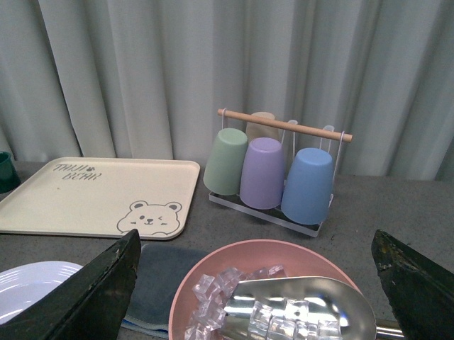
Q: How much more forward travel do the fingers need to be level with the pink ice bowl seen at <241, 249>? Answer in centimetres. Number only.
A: 18.3
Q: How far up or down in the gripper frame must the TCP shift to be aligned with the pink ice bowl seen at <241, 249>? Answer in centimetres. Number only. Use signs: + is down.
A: 19.1
